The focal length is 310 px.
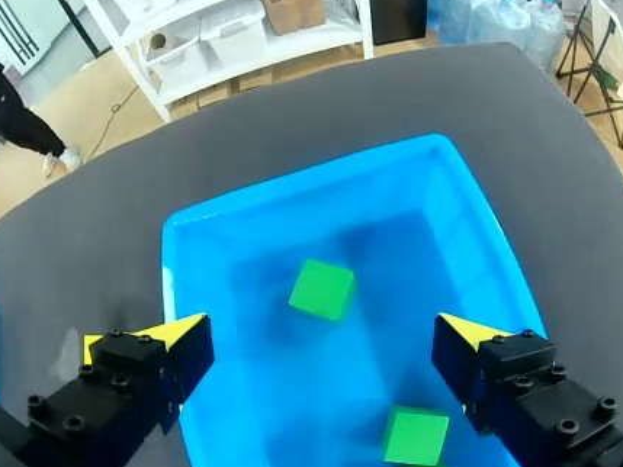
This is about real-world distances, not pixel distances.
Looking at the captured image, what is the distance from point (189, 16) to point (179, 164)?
134.3cm

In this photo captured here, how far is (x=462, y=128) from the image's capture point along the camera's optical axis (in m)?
0.234

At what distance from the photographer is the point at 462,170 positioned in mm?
139

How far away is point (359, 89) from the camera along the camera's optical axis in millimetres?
277

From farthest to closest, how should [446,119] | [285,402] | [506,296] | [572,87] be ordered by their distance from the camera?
[572,87]
[446,119]
[285,402]
[506,296]

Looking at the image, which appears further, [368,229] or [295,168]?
[295,168]

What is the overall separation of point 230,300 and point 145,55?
54.50 inches

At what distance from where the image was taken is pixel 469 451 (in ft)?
0.447

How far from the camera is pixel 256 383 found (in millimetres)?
184

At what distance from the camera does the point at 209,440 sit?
0.416 ft

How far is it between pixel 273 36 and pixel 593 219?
1.557 m

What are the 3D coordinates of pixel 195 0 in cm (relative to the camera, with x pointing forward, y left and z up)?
(90.9, 49.5, 92.2)

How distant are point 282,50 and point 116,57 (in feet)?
6.490

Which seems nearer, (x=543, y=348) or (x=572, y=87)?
(x=543, y=348)

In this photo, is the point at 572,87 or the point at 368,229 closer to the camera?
the point at 368,229

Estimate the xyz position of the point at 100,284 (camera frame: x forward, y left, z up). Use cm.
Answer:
(24.8, 20.7, -5.4)

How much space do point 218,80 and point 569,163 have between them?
4.744ft

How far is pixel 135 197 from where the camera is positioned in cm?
28.0

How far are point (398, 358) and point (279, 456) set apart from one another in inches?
4.03

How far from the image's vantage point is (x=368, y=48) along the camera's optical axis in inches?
50.35

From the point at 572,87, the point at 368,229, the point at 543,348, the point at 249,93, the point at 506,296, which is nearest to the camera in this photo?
the point at 543,348

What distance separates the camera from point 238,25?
3.474 feet

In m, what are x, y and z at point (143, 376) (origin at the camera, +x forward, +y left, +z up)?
(0.073, 0.050, -0.042)
